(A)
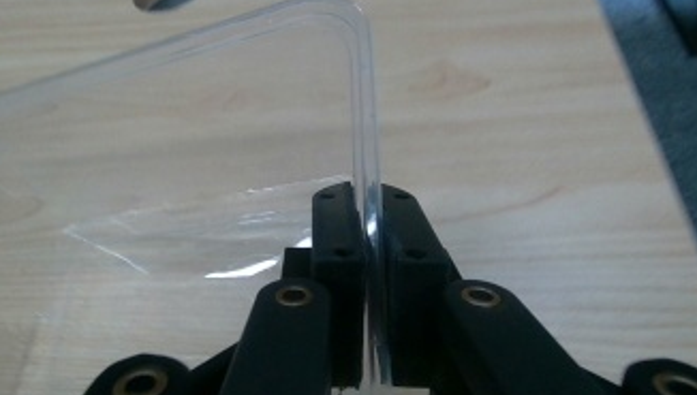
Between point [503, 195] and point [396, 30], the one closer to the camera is point [503, 195].
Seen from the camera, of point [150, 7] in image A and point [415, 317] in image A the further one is point [150, 7] in image A.
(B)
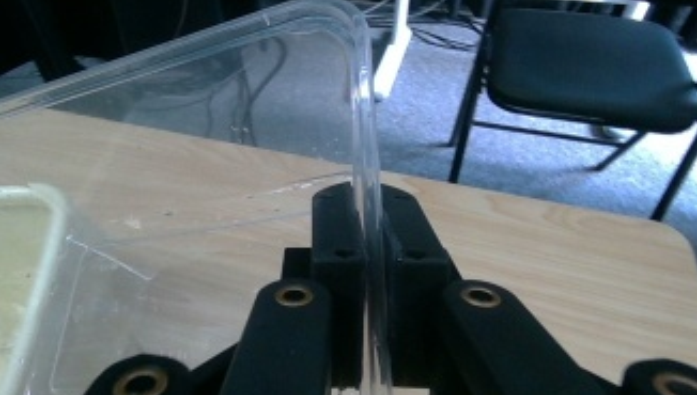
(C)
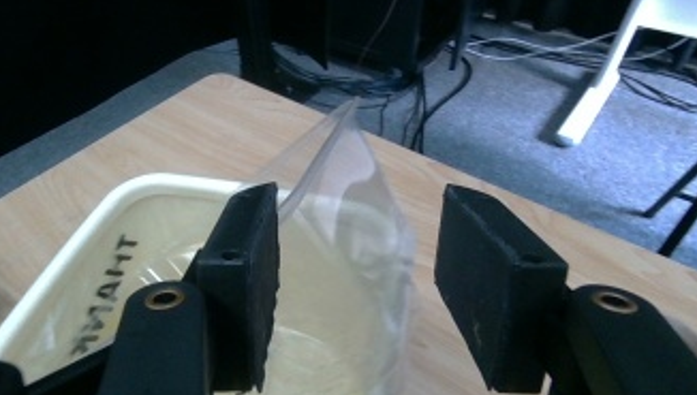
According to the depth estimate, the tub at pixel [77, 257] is 213 millimeters from the camera.
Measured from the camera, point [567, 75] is 1811 millimeters away.
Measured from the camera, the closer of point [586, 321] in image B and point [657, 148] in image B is point [586, 321] in image B.
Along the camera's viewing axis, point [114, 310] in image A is 181 millimeters out.
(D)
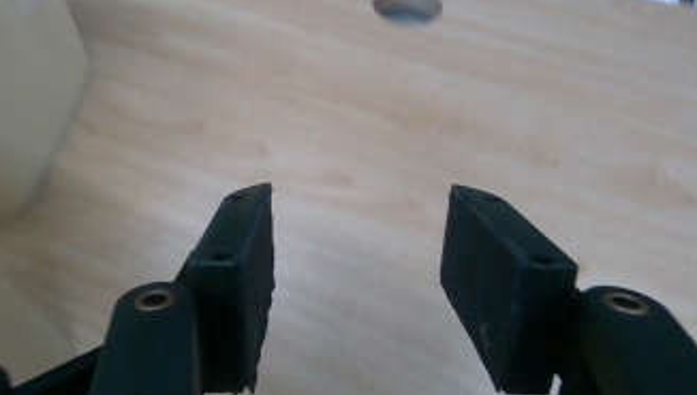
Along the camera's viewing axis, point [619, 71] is 306 millimeters out.
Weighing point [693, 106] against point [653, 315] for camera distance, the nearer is point [653, 315].
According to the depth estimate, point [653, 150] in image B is 1440 millimeters from the camera.
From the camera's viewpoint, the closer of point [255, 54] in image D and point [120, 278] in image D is point [120, 278] in image D.
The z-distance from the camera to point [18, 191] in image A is 218 millimeters.
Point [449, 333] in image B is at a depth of 70 millimeters.
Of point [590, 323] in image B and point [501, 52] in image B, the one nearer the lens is point [590, 323] in image B.
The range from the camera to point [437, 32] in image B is 1958 millimeters.
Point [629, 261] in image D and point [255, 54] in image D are 241 millimeters apart.
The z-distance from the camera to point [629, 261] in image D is 225 millimeters.
